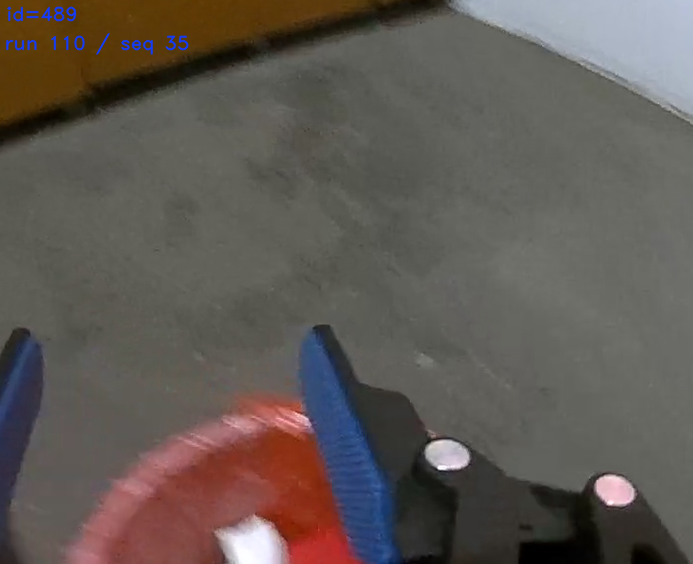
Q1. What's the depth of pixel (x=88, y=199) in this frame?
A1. 1012 mm

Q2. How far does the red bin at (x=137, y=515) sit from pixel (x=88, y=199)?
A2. 799 mm

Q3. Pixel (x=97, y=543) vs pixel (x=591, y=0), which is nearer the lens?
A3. Pixel (x=97, y=543)

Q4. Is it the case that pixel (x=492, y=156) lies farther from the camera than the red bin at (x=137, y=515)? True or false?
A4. True

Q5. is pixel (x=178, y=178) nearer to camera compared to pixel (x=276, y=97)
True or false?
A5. True

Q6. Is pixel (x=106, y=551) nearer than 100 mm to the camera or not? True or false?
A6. False

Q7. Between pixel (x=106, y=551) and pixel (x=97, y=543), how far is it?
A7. 11 mm

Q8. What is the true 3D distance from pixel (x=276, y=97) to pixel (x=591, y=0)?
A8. 890 mm

